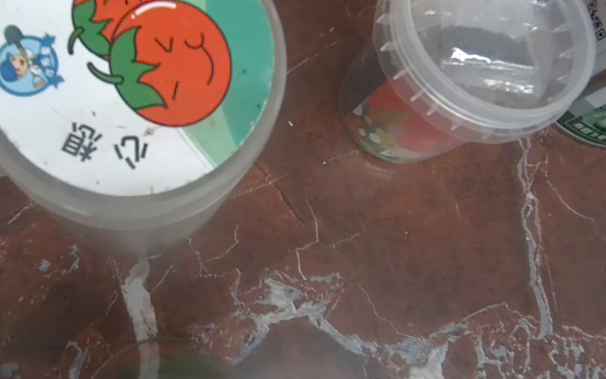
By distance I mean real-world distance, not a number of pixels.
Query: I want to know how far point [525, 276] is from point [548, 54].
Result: Approximately 3.7 inches
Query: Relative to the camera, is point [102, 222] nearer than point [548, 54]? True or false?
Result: True
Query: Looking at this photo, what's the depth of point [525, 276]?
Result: Approximately 8.9 inches
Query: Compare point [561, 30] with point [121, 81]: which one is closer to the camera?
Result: Point [121, 81]
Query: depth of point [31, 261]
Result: Approximately 6.2 inches
